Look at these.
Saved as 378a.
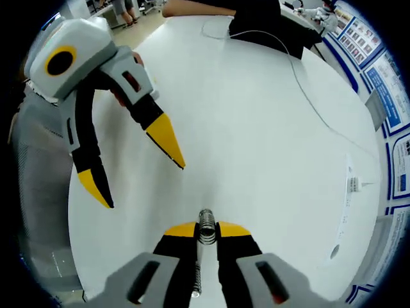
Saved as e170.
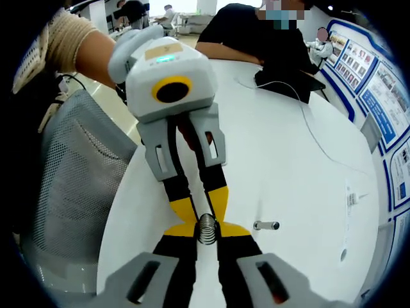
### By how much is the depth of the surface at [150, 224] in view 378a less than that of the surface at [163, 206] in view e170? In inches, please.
1.9 inches

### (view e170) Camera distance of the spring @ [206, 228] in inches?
4.1 inches

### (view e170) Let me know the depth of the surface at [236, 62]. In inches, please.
17.7 inches

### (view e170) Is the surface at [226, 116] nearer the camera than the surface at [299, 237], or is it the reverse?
the surface at [299, 237]

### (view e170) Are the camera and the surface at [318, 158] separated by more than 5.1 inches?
yes

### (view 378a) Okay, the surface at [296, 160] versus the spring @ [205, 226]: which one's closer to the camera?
the spring @ [205, 226]

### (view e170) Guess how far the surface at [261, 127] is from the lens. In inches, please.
11.4 inches

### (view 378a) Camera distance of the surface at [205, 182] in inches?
6.6 inches

